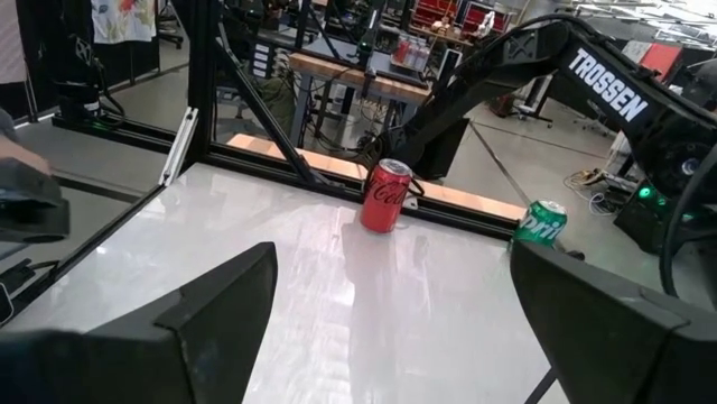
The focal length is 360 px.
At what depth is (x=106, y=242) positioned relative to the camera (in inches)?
18.61

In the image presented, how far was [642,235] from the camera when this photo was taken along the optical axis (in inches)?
116.96

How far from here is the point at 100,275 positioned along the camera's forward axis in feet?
1.404

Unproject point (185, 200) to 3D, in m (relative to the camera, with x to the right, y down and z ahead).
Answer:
(-0.280, 0.000, 0.592)

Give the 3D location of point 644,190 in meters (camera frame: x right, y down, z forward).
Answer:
(2.453, -0.084, 3.060)

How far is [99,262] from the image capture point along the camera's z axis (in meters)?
0.443

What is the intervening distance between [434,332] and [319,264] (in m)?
0.188

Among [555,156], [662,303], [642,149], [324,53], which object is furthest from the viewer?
[555,156]

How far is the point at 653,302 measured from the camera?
67 mm

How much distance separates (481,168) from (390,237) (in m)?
3.133

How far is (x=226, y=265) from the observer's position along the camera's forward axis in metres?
0.087

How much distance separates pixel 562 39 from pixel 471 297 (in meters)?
0.372

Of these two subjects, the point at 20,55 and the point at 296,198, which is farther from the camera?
the point at 20,55

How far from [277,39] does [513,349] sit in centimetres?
197.3

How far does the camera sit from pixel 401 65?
2035mm

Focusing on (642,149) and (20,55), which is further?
(20,55)

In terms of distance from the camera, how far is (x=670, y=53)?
448.5cm

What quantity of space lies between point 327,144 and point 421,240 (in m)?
2.213

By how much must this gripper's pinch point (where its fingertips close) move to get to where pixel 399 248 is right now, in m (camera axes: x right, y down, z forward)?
(0.063, 0.065, 0.520)

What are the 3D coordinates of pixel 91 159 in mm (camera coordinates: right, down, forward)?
(-1482, -224, 2008)

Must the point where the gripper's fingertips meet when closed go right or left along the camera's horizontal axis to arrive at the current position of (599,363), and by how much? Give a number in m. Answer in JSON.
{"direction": "right", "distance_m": 0.038}

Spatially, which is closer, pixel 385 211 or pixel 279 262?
pixel 279 262

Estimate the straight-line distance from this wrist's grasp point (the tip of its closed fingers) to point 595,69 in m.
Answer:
0.374

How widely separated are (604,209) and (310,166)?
3681mm

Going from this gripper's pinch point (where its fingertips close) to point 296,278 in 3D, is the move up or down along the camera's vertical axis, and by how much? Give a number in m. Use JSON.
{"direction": "down", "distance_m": 0.091}

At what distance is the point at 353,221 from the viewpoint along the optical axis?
26.25 inches

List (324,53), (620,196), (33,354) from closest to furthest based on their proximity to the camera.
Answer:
(33,354)
(324,53)
(620,196)
